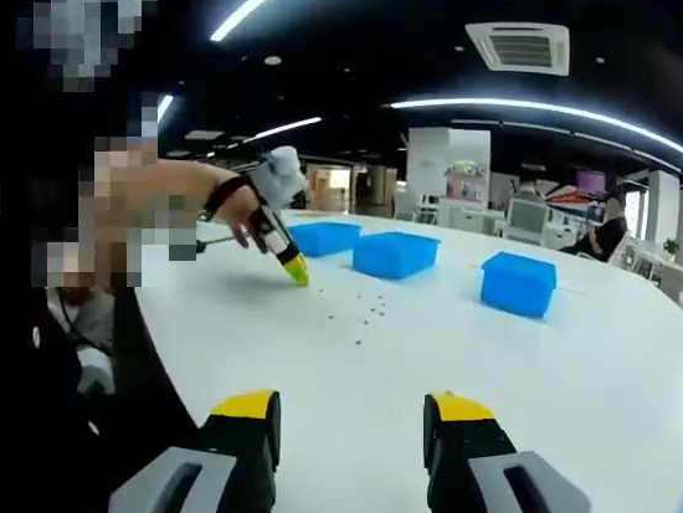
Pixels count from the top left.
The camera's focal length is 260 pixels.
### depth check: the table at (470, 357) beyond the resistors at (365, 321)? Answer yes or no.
No.

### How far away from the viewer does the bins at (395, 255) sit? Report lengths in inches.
17.2 inches.

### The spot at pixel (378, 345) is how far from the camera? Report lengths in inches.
9.8 inches.

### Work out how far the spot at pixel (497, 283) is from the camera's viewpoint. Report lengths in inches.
13.0 inches.

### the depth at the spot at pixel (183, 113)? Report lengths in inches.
141.0 inches.

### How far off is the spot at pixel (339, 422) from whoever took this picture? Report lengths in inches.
6.1 inches.

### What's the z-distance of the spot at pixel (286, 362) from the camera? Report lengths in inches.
8.7 inches.

